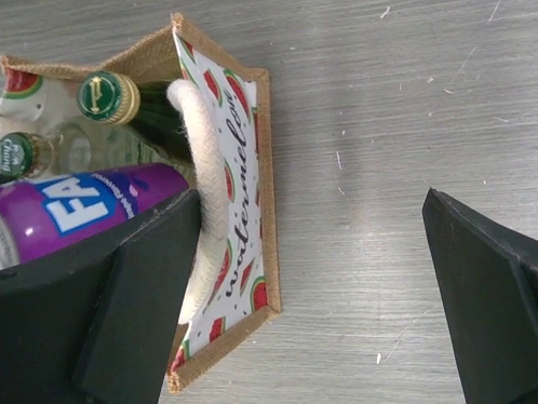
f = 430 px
Fingers closer to the purple can seen at 28,217 or the canvas bag seen at 244,300?
Answer: purple can
The green bottle cap seen at 108,95: how far in front of the fingers, along the direction the hand points, in millimeters? Roughly is fine. Number only.
Answer: 73
Is the green bottle cap seen at 108,95 positioned to the left or right of the gripper in this frame?
Answer: left
